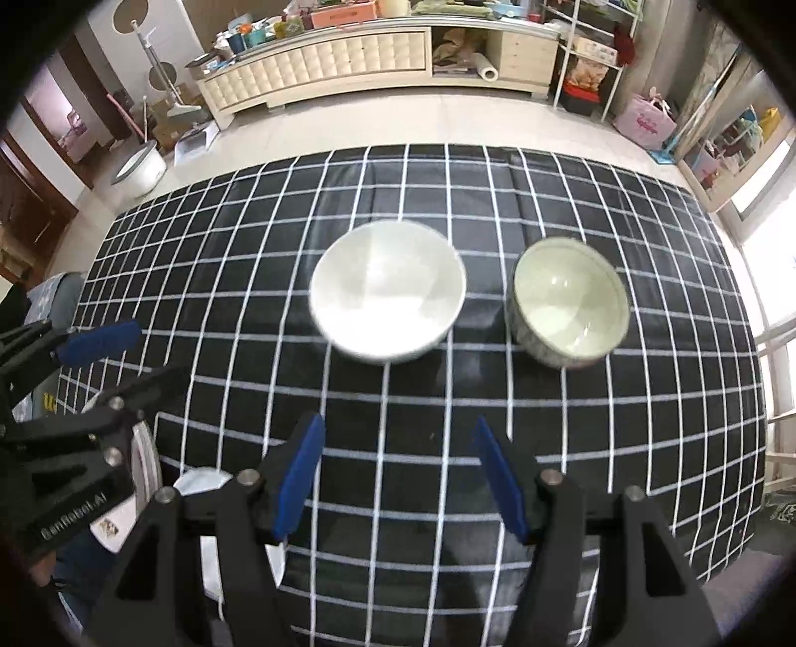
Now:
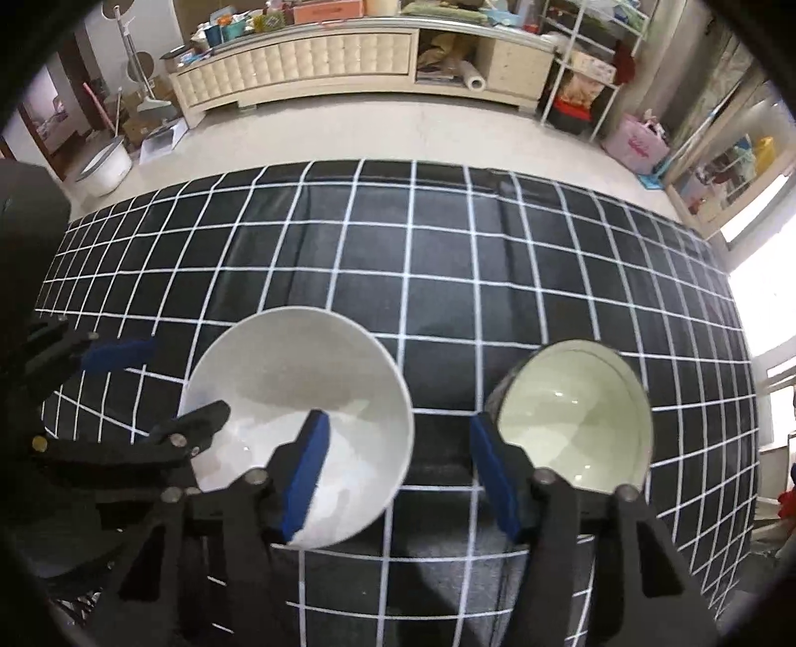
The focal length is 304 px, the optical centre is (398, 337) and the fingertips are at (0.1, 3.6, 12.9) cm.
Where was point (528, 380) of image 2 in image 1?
[536, 274]
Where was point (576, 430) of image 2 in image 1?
[577, 310]
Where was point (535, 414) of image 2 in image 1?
[545, 298]
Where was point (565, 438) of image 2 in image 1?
[569, 315]
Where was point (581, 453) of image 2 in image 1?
[581, 325]
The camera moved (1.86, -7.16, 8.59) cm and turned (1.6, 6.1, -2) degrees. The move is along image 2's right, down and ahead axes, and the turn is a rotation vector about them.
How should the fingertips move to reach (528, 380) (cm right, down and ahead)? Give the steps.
Match in image 1: (536, 274)
Lens distortion: too large to triangulate
Depth by eye ≈ 15.2 cm
Right of the camera ≈ 6.9 cm
Down from the camera ≈ 2.3 cm
Offset = (right, down, depth) - fingertips = (6.9, 2.3, 15.2) - (0.1, 3.6, 12.9) = (6.8, -1.3, 2.3) cm
If I closed now, would that point be between the fingertips? no
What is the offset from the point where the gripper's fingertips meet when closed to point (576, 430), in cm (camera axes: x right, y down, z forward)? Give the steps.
Match in image 1: (577, 310)
Lens distortion: too large to triangulate
Depth by eye ≈ 17.1 cm
Right of the camera ≈ 11.9 cm
Down from the camera ≈ 6.2 cm
Offset = (right, down, depth) - fingertips = (11.9, 6.2, 17.1) - (0.1, 3.6, 12.9) = (11.8, 2.6, 4.2) cm
If I closed now, would that point be between the fingertips? no
